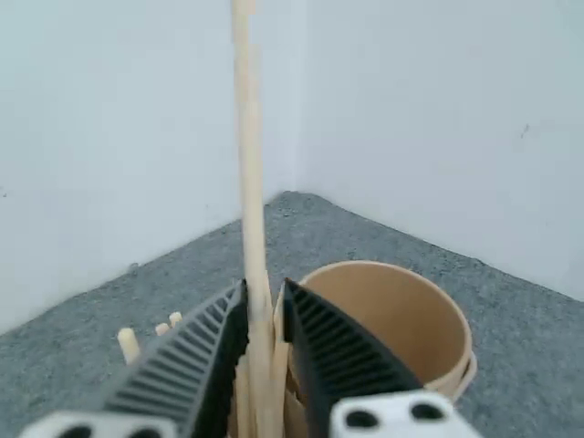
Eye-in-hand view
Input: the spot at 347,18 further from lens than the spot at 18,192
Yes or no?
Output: Yes.
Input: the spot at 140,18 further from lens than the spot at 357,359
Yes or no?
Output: Yes.
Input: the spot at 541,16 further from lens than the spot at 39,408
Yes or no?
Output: Yes.
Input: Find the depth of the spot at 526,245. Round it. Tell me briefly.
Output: Roughly 50 cm.
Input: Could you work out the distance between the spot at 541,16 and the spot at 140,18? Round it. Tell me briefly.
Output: Around 39 cm.
